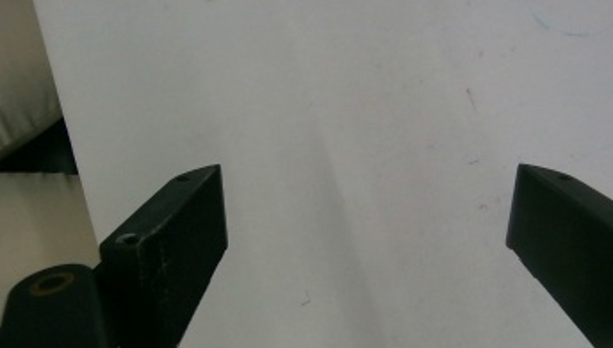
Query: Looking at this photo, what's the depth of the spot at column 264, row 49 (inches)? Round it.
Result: Maybe 10 in.
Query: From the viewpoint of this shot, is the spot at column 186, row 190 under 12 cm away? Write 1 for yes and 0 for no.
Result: 1
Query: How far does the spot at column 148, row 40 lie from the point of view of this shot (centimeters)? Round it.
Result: Its depth is about 25 cm.
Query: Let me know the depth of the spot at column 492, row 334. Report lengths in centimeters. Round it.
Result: About 21 cm.
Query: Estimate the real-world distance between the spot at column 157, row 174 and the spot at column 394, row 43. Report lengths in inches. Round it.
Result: My estimate is 6 in.
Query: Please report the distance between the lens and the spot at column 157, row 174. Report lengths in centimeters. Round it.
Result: 23 cm from the camera.
